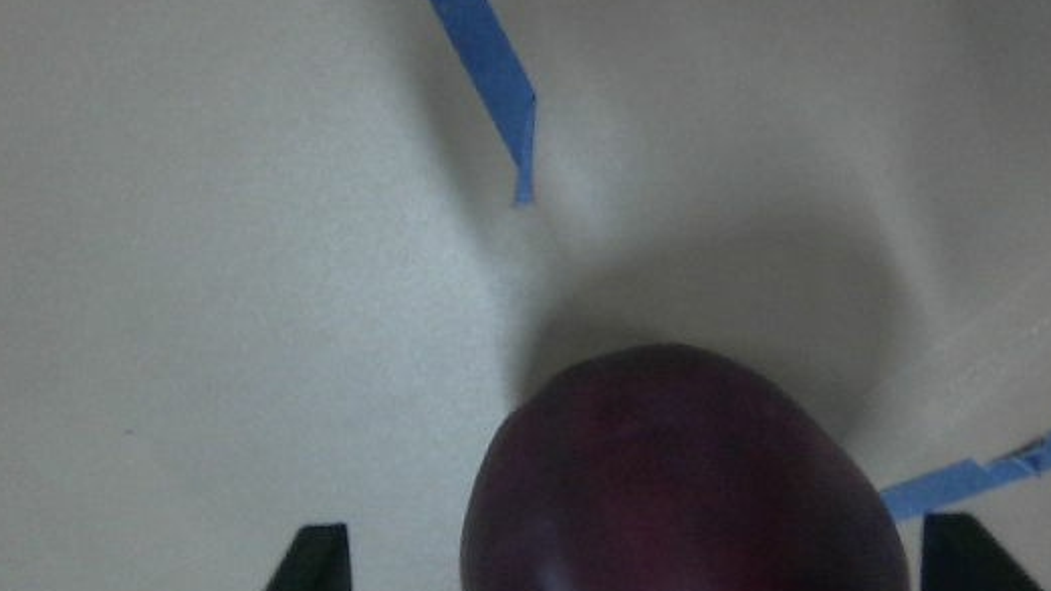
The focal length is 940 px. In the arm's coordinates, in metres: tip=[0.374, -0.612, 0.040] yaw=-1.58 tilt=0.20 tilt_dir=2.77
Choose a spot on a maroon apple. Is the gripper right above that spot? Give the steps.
Maroon apple: at (670, 529)
Where the gripper would land: (629, 539)
Gap right in the picture ≈ 0.007 m
Gap up in the picture ≈ 0.007 m
Picture right, in the arm's axes = (cos(yaw), sin(yaw)) = (cos(-1.58), sin(-1.58)) = (-0.009, -1.000)
Picture up, in the arm's axes = (-sin(yaw), cos(yaw)) = (1.000, -0.009)
Move = gap right × picture right + gap up × picture up = 0.007 × (-0.009, -1.000) + 0.007 × (1.000, -0.009) = (0.007, -0.007) m
Target = tip + move = (0.374, -0.612) + (0.007, -0.007) = (0.381, -0.619) m
Length of the move = √(0.007² + (-0.007)²) = 0.010 m
Lined up (within 0.02 m)? 0.010 < 0.02, so yes
